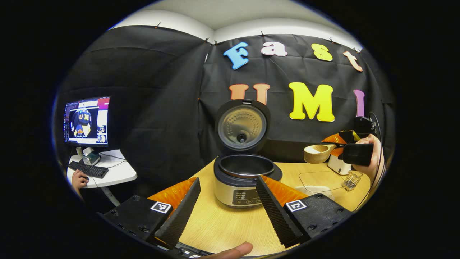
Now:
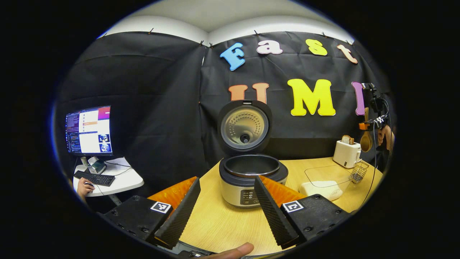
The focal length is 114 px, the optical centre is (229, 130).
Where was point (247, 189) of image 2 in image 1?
[240, 189]
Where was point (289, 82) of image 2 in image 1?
[290, 85]
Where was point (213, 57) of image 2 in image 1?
[217, 55]
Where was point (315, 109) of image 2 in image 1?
[314, 114]
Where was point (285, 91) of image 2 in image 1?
[286, 93]
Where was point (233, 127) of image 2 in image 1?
[230, 125]
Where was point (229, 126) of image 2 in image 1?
[226, 124]
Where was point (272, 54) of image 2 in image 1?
[276, 56]
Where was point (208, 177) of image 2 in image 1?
[202, 175]
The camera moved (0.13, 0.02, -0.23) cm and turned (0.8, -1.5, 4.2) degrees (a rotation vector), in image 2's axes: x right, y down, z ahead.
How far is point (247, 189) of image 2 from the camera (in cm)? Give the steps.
Same point in image 1: (240, 189)
Lens distortion: too large to triangulate
Depth by eye: about 23.4 cm
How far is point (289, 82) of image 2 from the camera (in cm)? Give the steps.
Same point in image 1: (290, 85)
Lens distortion: too large to triangulate
Depth by eye: about 62.8 cm
